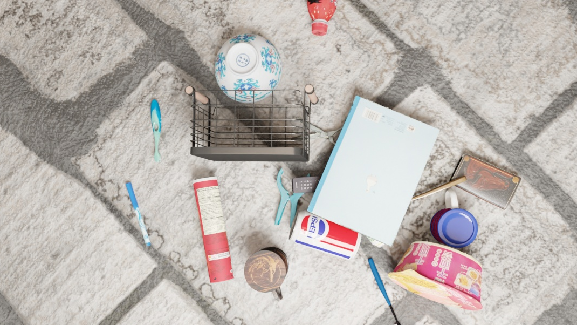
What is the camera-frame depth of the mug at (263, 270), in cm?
98.4
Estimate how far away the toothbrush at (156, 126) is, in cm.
105.4
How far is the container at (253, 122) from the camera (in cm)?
95.6
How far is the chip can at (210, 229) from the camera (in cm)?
102.3
